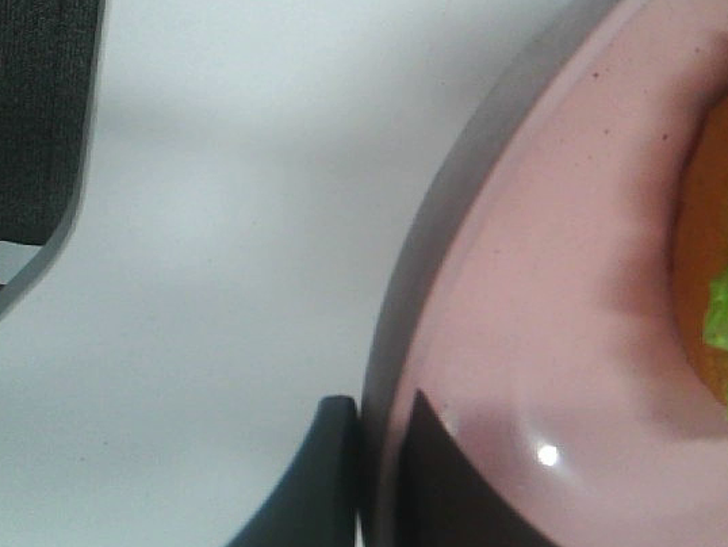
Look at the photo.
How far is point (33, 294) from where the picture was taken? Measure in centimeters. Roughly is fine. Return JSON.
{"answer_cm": 19}
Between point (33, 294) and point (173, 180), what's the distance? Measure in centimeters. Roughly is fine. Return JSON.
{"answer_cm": 5}
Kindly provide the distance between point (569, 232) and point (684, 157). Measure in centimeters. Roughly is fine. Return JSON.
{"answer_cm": 3}
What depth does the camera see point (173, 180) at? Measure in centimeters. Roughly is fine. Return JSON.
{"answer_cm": 19}
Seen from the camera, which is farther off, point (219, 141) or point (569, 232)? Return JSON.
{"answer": "point (219, 141)"}
